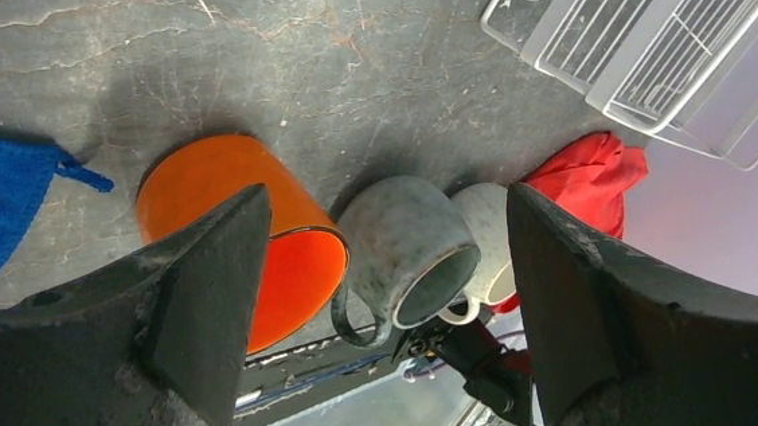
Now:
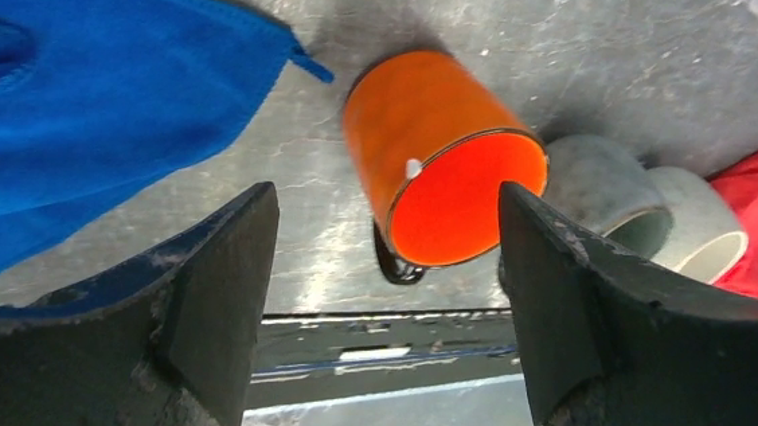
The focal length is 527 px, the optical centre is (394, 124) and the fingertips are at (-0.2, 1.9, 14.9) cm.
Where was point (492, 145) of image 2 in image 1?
[292, 245]
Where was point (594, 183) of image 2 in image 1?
[405, 231]
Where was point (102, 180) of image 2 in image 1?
out of view
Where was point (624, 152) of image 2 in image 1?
[434, 189]
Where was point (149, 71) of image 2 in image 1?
out of view
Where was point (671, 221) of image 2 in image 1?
[478, 251]
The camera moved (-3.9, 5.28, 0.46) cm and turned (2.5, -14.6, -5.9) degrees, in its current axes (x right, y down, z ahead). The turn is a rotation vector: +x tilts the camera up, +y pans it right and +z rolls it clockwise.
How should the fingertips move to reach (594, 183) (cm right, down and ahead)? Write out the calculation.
Same point in image 1: (405, 231)
Lens distortion: small
With the camera's turn undone = (405, 231) rotated by (-2.5, 14.6, 5.9) degrees = (531, 267)
Disparity in y = 267 − 183 = 84 px
Pixels from centre = 267 − 124 = 143 px
Depth = (focal length × move down − pixels from centre × move ahead) / disparity = (527 × 5.28 − 143 × 0.46) / 84 = (2782.56 − 65.78) / 84 = 2716.78 / 84 = 32.3 cm
Right of the camera ≈ 12.4 cm
Down from the camera ≈ 3.7 cm
From the fingertips = (right, down, depth) − fingertips = (12.4, 3.7, 32.3) − (-0.2, 1.9, 14.9) = (12.6, 1.8, 17.4) cm
If I closed now, would that point be between the fingertips? no
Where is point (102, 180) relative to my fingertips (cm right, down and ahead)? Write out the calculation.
Same point in image 1: out of view, so can't triangulate
Estimated depth ≈ 25.2 cm
Right of the camera = (x − centre x) × depth / focal length = (102 − 394) × 25.2 / 527 = -14.0 cm
Down from the camera = (y − centre y) × depth / focal length = (180 − 124) × 25.2 / 527 = 2.7 cm
From the fingertips = (right, down, depth) − fingertips = (-14.0, 2.7, 25.2) − (-0.2, 1.9, 14.9) = (-13.8, 0.8, 10.3) cm
If I closed now, would that point be between the fingertips? no
